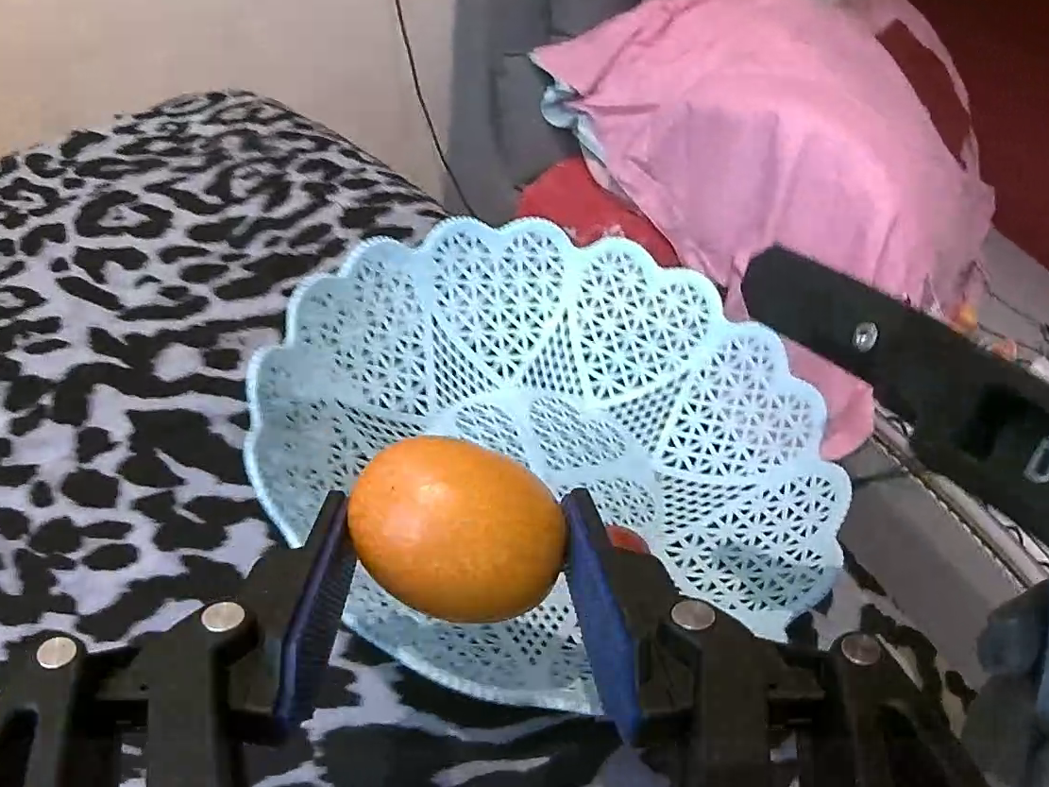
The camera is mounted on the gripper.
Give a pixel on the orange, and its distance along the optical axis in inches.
<457, 527>, 3.9 in
